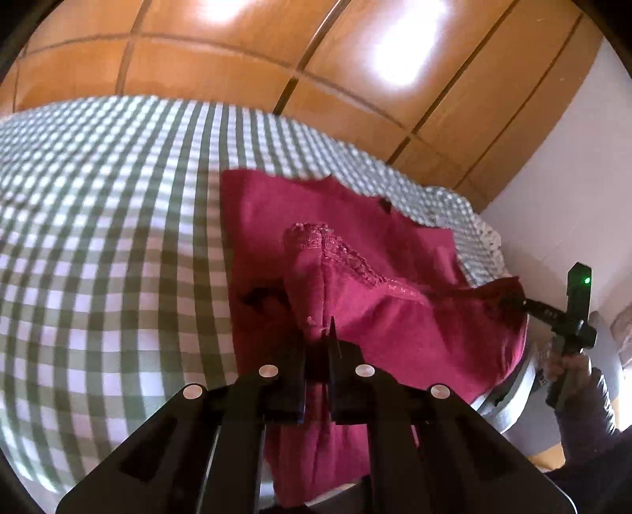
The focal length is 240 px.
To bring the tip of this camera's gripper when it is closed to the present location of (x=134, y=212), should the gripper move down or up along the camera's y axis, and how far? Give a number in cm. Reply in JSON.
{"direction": "up", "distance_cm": 8.2}

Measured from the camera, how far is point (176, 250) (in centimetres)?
18.0

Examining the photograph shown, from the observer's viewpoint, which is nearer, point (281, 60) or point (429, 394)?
point (429, 394)

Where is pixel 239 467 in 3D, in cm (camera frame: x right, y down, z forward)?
(-1.7, 4.7, 3.9)

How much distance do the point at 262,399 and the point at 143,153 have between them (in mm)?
314

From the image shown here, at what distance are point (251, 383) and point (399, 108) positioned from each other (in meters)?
0.703

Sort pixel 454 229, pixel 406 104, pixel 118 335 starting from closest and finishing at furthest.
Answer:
pixel 118 335 < pixel 406 104 < pixel 454 229

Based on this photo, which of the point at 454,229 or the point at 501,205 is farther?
the point at 501,205

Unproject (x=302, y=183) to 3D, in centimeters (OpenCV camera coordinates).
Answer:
(-1.6, -11.1, 32.9)

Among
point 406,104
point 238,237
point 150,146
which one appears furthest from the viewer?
point 406,104

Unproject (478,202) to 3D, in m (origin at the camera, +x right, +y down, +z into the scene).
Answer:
(0.824, -0.301, 0.993)

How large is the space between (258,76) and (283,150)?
0.215 m

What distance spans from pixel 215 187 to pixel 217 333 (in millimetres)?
174

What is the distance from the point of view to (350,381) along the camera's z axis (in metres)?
0.074

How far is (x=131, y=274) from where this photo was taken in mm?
145

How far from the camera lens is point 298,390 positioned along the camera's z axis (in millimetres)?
69

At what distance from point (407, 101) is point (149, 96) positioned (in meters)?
0.620

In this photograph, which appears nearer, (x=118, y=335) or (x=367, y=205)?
(x=118, y=335)

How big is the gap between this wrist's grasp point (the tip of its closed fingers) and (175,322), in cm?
9.4

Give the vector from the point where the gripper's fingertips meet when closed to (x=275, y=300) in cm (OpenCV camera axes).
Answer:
(-2.7, -0.8, 4.0)

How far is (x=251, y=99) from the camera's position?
17.20 inches

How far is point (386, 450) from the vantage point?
4.4 cm

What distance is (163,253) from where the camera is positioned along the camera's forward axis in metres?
0.171

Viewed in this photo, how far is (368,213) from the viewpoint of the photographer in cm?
34.3

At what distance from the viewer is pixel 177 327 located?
14.1 cm

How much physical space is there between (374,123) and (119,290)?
66.1 cm

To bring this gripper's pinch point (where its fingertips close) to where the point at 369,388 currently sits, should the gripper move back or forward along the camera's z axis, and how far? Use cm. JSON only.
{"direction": "back", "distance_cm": 6.1}
